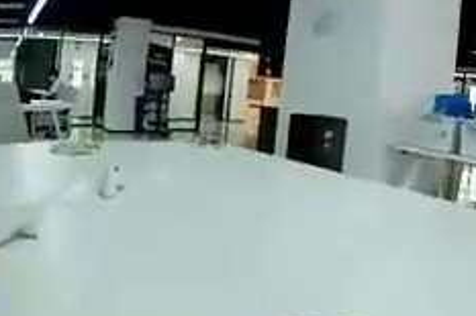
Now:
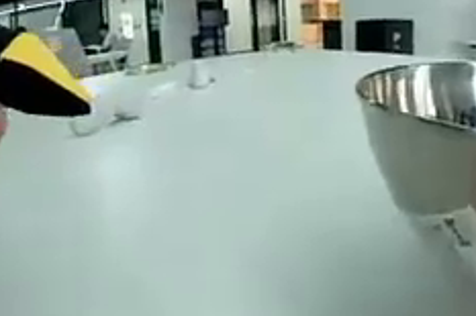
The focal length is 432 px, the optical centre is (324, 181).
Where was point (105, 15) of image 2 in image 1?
[57, 60]
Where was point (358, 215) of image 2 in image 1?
out of view
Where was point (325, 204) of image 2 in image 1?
out of view
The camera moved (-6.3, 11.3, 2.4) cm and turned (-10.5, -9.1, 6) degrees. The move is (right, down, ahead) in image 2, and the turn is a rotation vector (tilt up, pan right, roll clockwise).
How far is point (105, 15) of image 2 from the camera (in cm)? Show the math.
In image 1: (57, 60)
Lens distortion: too large to triangulate
Depth by eye ≈ 583.9 cm
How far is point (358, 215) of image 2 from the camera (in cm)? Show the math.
In image 1: out of view, so can't triangulate
Depth by eye ≈ 26.6 cm
